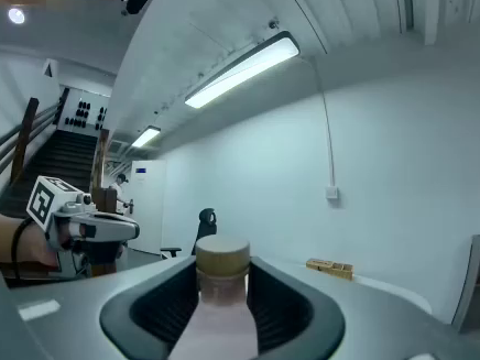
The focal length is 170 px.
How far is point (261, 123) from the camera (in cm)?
175.7
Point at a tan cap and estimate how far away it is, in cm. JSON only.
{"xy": [220, 254], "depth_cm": 9.3}
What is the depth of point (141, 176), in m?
3.295
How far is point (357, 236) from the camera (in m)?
0.972
